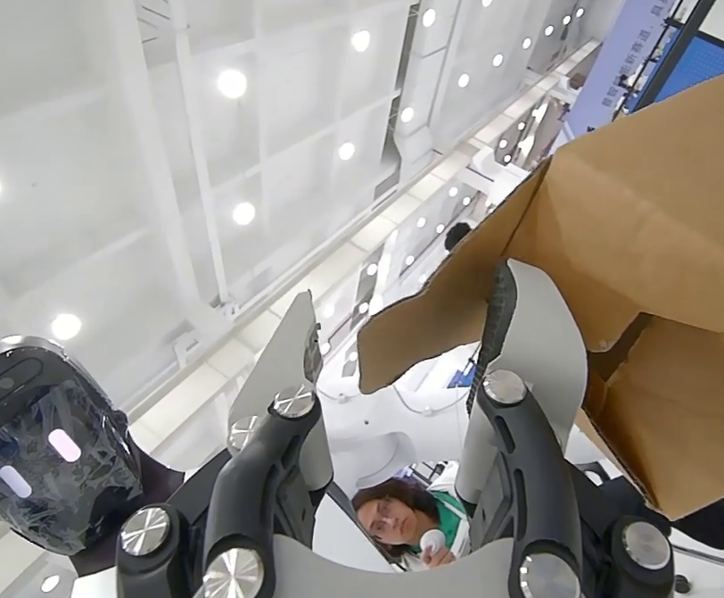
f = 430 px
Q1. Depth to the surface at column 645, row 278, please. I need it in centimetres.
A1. It's roughly 8.9 centimetres from the lens.

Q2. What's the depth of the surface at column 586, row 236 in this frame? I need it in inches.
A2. The surface at column 586, row 236 sits about 4.0 inches away.

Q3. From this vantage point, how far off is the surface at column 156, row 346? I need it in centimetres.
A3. About 482.5 centimetres.

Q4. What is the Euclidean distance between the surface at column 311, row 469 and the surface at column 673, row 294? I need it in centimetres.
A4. roughly 8.7 centimetres

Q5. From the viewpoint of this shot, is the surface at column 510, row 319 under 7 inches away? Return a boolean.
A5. True

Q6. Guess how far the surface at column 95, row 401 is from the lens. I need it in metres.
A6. About 0.493 metres.

